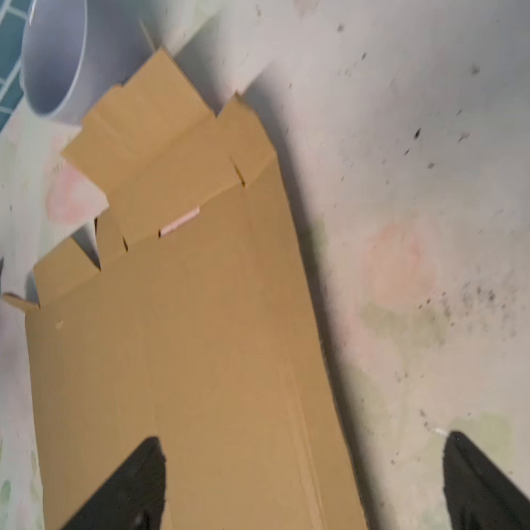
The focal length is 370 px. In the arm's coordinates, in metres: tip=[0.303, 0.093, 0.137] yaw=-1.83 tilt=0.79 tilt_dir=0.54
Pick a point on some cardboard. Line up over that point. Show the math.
Cardboard: pixel (173, 336)
Going straight down, the gripper lands at: (436, 353)
Error right in the image ≈ -0.227 m
Error up in the image ≈ -0.017 m (as if seen from straight overhead; perspective puts the point's pixel above the landing spot)
Image right, in the arm's axes = (cos(yaw), sin(yaw)) = (cos(-1.83), sin(-1.83)) = (-0.256, -0.967)
Image up, in the arm's axes = (-sin(yaw), cos(yaw)) = (0.967, -0.256)
Move = error right * image right + error up * image up = -0.227 * (-0.256, -0.967) + (-0.017) * (0.967, -0.256) = (0.042, 0.224) m
New position = tip + move = (0.303, 0.093) + (0.042, 0.224) = (0.345, 0.317) m
Distance to move = sqrt(0.042^2 + 0.224^2) = 0.228 m
Lined up before the move (within 0.02 m)? 0.228 >= 0.02, so no
